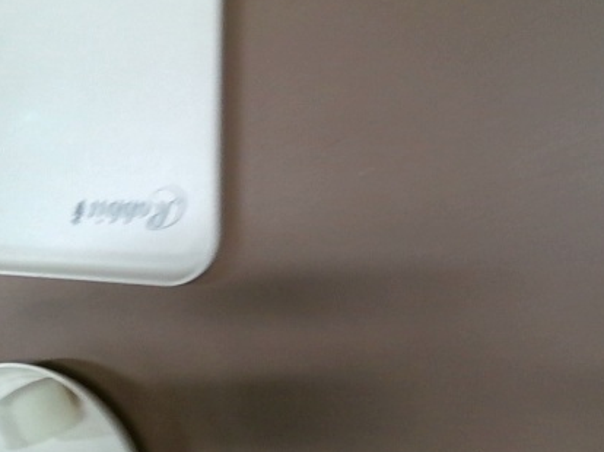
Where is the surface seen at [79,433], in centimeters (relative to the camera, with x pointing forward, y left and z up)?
(37.8, 15.1, -14.1)

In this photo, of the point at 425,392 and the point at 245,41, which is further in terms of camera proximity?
the point at 245,41

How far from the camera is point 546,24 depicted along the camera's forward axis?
0.29 meters

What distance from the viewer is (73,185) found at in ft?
1.26

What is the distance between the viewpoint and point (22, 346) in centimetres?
40.9

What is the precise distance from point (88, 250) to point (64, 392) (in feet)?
0.32

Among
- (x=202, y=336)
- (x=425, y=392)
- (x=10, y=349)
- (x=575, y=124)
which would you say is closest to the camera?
(x=575, y=124)

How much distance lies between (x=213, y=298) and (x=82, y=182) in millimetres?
118

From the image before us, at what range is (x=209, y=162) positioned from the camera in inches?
13.78

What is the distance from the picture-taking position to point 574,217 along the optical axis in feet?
0.94

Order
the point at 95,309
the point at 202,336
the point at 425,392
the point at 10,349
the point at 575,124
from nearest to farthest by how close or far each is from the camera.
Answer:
the point at 575,124, the point at 425,392, the point at 202,336, the point at 95,309, the point at 10,349

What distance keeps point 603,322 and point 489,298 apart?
2.30 inches

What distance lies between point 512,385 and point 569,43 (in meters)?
0.18

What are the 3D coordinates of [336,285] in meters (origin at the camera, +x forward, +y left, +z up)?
(0.331, -0.020, -0.035)

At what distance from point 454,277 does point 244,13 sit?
0.20 metres

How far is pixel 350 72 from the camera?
12.85 inches

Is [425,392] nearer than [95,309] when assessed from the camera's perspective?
Yes

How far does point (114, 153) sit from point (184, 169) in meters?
0.05

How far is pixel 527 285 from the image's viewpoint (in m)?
0.29

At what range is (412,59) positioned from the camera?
12.40 inches

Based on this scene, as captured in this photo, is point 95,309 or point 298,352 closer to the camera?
point 298,352

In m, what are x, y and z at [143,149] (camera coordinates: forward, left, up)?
(0.365, 0.100, 0.048)

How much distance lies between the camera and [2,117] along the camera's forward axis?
40.1 cm
